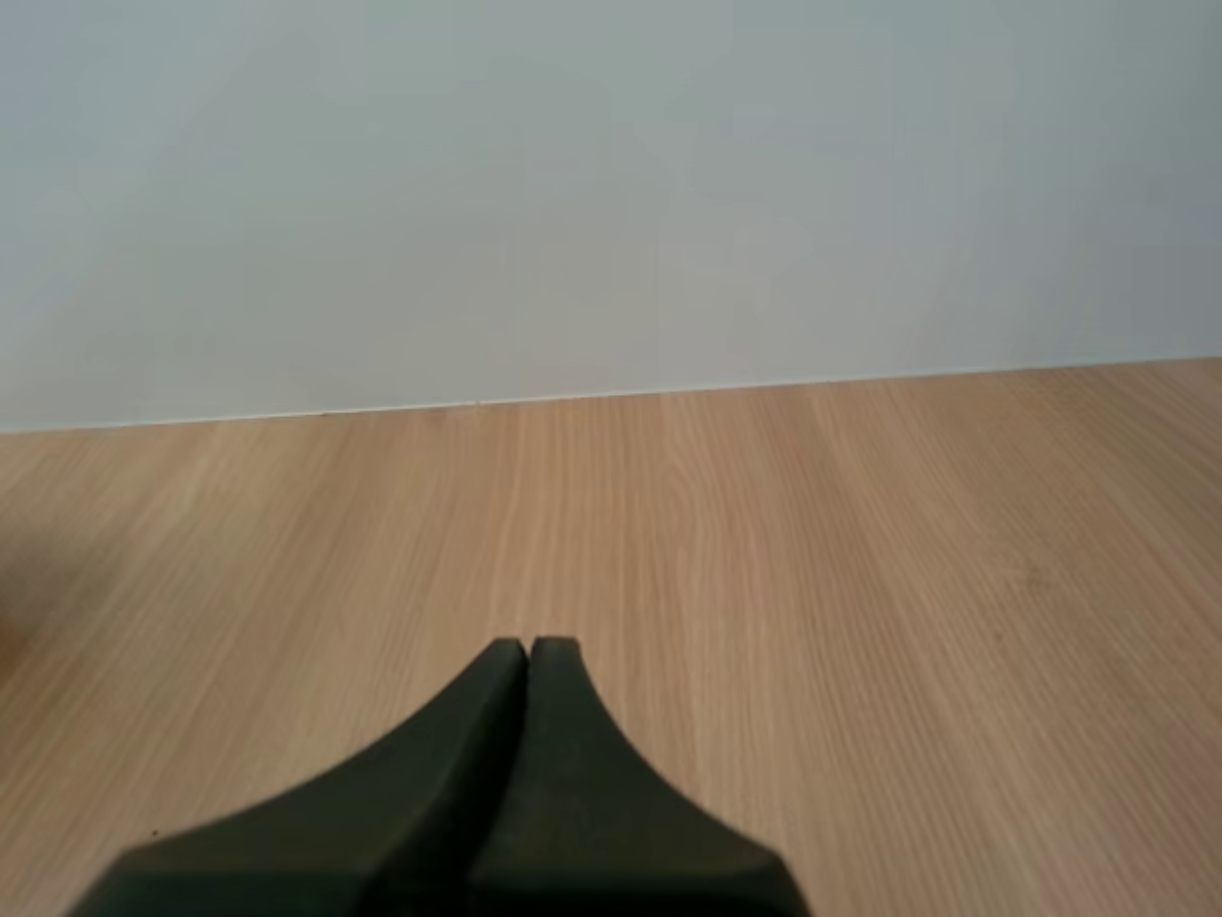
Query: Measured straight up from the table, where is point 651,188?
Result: Its height is 11.8 centimetres.
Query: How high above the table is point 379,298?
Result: Its height is 7.0 centimetres.
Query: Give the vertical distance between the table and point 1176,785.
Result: Its height is 0.0 centimetres.
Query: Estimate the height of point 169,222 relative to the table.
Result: Its height is 11.9 centimetres.
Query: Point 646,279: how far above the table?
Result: It's 7.1 centimetres up.
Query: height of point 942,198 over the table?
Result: Its height is 10.4 centimetres.
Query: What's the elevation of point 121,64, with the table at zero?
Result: It's 19.0 centimetres up.
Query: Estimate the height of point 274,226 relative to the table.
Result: Its height is 11.3 centimetres.
